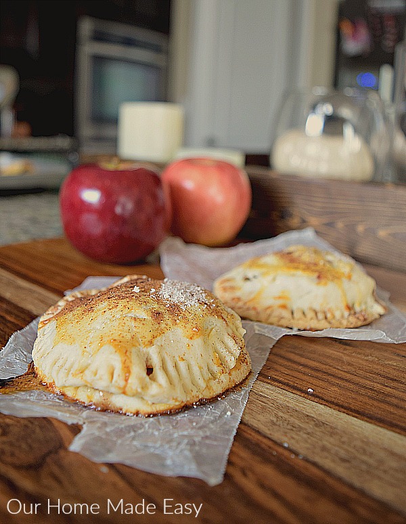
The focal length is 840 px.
From the viewpoint of this photo, the white pillar candle @ x=149, y=131 is 0.89 m away.
From the lens, the golden brown crust @ x=140, y=346 is about 0.50 m away.
The photo places the surface at x=256, y=195 at a depth of 0.81 m.
